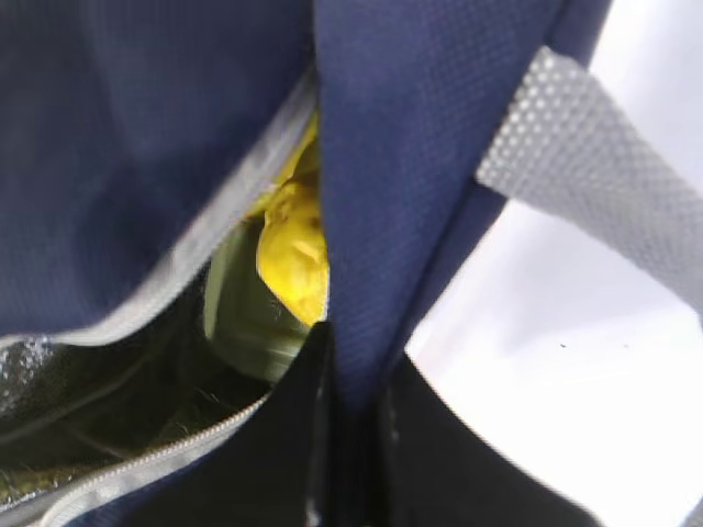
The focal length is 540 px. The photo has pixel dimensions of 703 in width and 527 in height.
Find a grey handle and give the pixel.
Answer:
(593, 187)

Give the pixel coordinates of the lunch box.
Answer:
[247,320]

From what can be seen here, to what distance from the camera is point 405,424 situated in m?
0.078

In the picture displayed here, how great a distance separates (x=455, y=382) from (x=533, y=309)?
0.063 metres

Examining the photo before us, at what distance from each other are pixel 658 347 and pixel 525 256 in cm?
8.3

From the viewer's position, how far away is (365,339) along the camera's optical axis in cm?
10.0

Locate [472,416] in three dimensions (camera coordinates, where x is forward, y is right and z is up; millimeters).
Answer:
(318, 70, -102)

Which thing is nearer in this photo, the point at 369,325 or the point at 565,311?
the point at 369,325

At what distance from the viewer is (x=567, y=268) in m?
0.300

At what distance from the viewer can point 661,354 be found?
0.290 meters

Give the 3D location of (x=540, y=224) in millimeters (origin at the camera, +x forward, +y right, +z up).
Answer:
(303, 105, 10)

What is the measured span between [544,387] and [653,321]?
0.067 metres

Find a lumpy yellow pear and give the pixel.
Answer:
[290,251]

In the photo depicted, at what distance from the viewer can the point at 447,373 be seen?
1.053ft

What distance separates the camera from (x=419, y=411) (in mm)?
82

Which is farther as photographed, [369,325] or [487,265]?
[487,265]

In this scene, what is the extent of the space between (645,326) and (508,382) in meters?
0.079

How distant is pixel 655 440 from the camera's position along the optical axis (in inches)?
11.51

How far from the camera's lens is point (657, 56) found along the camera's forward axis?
28.6 centimetres
